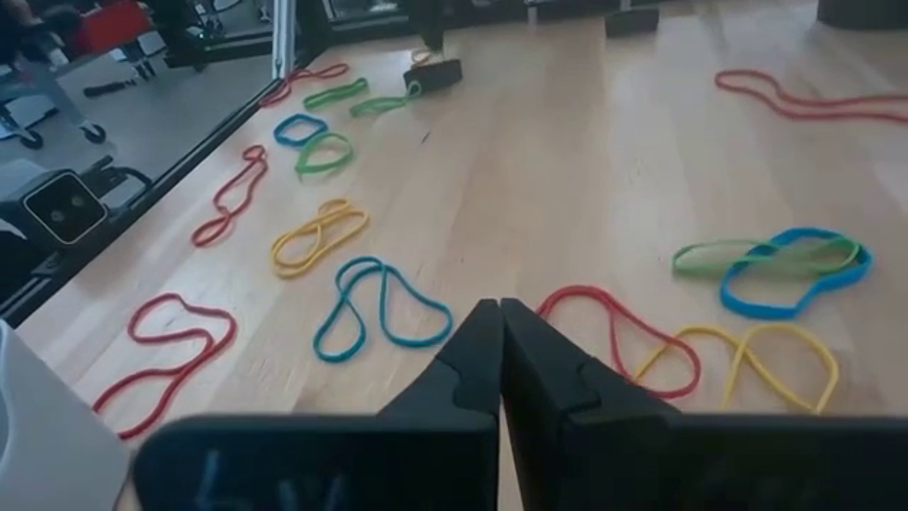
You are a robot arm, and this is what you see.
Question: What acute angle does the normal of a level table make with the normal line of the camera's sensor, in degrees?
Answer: 49°

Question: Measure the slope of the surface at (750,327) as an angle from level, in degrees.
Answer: 0°

